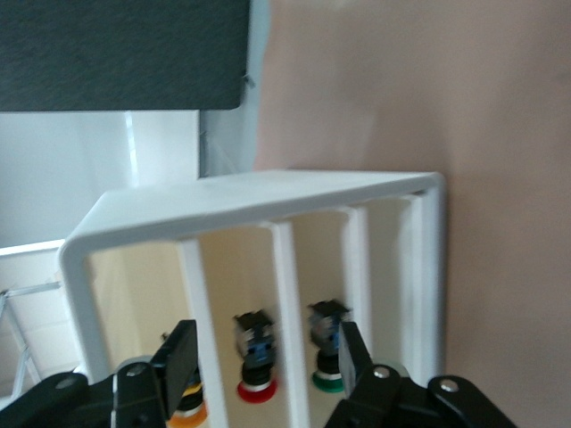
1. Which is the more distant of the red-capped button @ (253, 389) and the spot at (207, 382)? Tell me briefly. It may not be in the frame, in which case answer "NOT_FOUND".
The red-capped button @ (253, 389) is the more distant one.
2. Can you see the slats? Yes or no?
yes
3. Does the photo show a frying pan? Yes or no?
no
